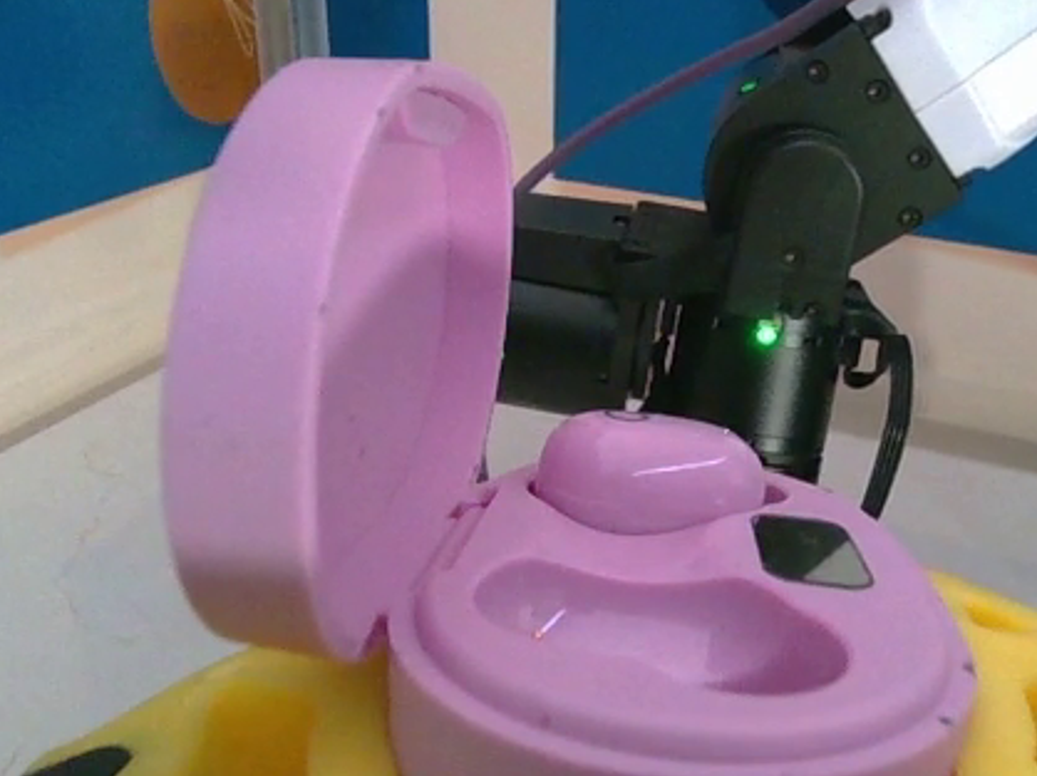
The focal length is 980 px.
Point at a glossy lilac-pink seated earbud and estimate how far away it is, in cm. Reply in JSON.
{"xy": [618, 472], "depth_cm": 8.0}
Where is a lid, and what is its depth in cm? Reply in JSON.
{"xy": [308, 301], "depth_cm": 5.3}
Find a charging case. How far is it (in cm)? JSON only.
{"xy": [574, 710], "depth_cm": 5.2}
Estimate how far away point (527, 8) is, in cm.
74.9
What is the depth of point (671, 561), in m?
0.072
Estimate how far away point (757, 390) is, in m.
0.303
